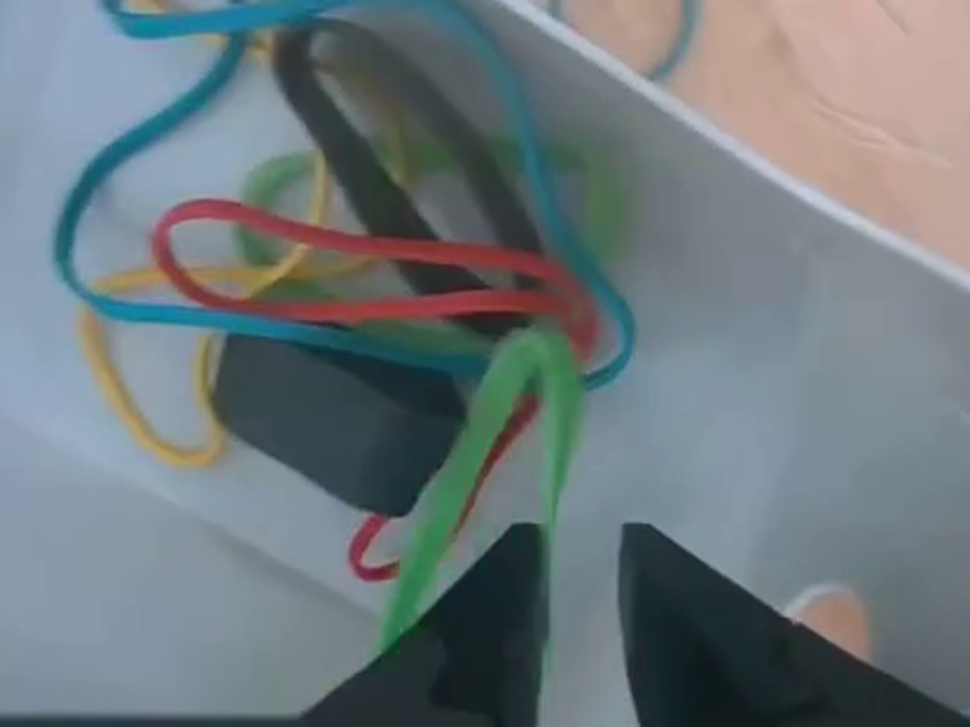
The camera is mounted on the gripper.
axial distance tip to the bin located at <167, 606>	0.029 m
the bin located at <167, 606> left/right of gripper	left
